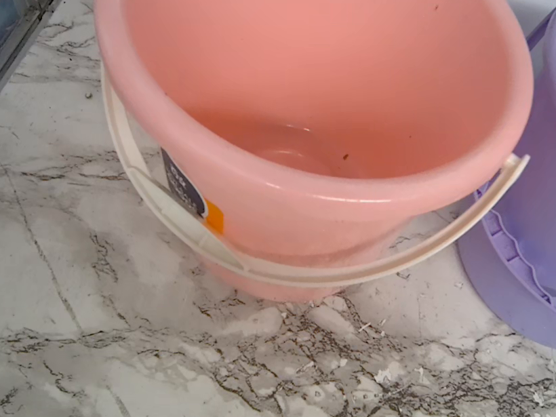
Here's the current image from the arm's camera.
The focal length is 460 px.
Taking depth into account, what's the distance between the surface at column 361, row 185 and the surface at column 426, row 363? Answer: About 8.1 inches.
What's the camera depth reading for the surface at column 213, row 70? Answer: About 12.6 inches.
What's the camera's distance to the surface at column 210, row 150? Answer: About 6.6 inches.
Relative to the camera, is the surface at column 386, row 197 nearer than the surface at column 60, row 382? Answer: Yes.
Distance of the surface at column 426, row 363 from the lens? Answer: About 12.7 inches.
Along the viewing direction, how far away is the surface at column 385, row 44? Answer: About 12.0 inches.
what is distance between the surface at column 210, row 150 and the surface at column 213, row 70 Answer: About 6.7 inches.
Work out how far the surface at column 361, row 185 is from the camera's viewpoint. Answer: About 6.7 inches.
